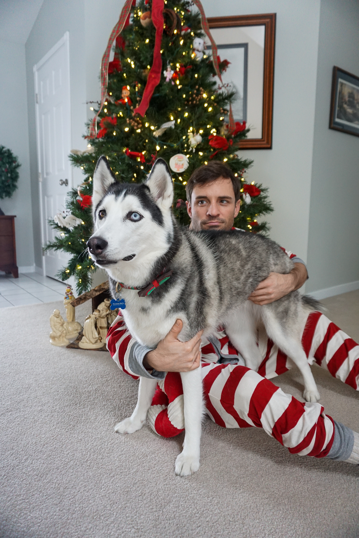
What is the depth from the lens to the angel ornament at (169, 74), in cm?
230.1
